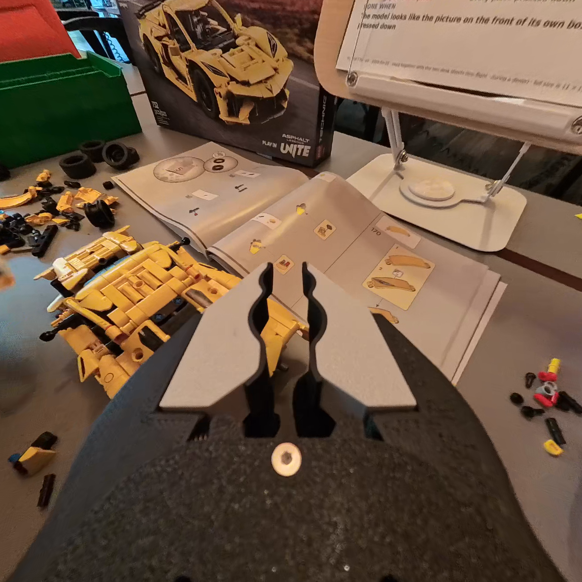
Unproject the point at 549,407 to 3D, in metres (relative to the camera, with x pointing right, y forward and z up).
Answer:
(0.192, 0.182, -0.087)

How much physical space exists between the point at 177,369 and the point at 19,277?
340 millimetres

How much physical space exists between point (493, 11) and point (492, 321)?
250mm

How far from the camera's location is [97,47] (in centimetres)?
113.4

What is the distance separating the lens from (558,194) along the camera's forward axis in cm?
135.6

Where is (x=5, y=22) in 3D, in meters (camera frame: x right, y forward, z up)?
(-0.755, 0.645, 0.709)

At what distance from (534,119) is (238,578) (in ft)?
0.96

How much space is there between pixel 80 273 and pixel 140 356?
0.12 m

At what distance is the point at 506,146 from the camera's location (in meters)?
1.95

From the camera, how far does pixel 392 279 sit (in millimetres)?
262

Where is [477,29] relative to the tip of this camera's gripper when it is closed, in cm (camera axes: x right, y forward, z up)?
(15.1, 4.3, 19.4)

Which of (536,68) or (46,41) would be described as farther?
(46,41)

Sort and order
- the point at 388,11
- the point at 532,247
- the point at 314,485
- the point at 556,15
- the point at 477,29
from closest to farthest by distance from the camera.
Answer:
the point at 314,485 < the point at 556,15 < the point at 477,29 < the point at 388,11 < the point at 532,247

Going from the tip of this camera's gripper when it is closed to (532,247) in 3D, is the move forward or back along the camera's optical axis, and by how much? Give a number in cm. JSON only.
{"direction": "forward", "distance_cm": 13.8}

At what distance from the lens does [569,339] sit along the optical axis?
21.9 centimetres

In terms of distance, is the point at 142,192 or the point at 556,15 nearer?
the point at 556,15

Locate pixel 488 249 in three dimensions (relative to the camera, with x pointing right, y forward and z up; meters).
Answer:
(0.230, 0.285, 0.049)

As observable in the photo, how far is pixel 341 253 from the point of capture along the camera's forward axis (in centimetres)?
27.6

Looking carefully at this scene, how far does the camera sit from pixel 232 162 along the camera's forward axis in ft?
1.38

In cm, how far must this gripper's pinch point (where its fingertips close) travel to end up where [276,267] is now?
10.3

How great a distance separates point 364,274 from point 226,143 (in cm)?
38.7

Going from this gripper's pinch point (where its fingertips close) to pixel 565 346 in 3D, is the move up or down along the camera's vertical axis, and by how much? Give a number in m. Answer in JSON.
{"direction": "down", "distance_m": 0.064}

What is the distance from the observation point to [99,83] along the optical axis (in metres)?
0.43

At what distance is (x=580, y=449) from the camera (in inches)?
6.64

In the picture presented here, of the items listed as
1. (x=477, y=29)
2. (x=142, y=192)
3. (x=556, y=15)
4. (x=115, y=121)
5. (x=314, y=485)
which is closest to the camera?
(x=314, y=485)

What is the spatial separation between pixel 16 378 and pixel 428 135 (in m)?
2.73
